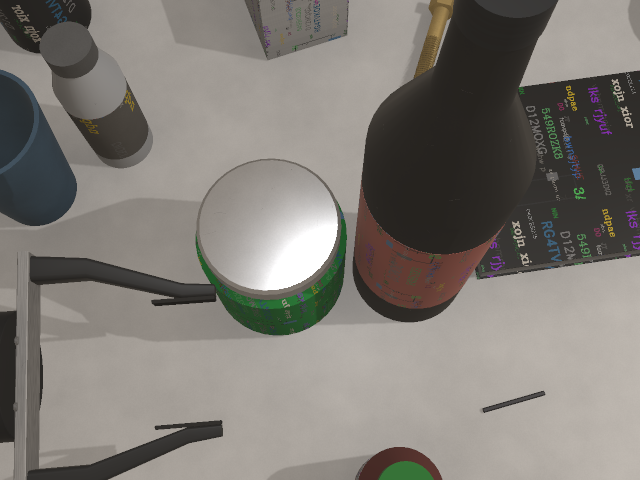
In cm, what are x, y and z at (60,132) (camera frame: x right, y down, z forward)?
(-19.2, -8.0, 53.3)

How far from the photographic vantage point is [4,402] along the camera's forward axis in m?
0.358

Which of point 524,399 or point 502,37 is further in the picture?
point 524,399

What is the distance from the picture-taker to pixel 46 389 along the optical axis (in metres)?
0.472

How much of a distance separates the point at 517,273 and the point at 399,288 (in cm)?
12.2

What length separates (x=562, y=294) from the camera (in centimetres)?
48.9

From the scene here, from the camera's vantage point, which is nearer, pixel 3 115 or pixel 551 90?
pixel 3 115

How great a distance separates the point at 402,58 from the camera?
551mm

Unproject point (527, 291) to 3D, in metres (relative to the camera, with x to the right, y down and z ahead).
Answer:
(0.141, 0.035, 0.490)

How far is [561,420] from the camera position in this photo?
0.462m

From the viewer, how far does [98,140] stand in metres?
0.482

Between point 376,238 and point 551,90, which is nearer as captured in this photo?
point 376,238

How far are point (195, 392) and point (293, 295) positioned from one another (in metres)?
0.119

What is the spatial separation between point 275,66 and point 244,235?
20.0cm

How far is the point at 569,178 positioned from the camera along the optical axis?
1.632 feet

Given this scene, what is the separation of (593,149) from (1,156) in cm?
41.4

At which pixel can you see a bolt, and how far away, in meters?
[434, 34], 0.539 meters

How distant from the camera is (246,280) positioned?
390 mm
